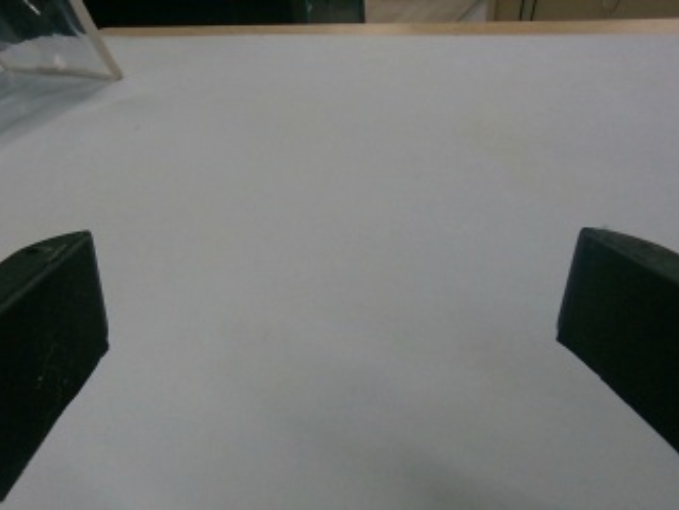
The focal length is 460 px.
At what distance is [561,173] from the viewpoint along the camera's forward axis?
0.232m

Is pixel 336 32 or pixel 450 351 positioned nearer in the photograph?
pixel 450 351

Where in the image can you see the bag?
[49,41]

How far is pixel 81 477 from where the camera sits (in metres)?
0.141

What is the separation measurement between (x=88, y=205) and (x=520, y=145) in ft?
0.823

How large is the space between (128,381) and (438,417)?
11.2 cm

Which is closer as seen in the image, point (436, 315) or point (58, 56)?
point (436, 315)

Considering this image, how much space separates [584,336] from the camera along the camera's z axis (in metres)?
0.089

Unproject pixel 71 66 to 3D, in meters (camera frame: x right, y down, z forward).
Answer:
(-0.279, -0.196, 0.454)

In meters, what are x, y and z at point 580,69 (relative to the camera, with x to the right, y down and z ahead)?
(0.156, -0.121, 0.314)

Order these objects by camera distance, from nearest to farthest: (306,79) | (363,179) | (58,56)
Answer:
(363,179) < (306,79) < (58,56)

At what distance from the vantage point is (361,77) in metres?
0.358

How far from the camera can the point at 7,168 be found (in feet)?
1.050

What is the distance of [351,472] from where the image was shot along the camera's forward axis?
13.4 centimetres

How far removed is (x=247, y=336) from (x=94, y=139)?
25.3 centimetres

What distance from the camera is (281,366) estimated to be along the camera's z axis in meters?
0.165

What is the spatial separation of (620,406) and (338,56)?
348 mm

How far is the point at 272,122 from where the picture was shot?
1.047ft
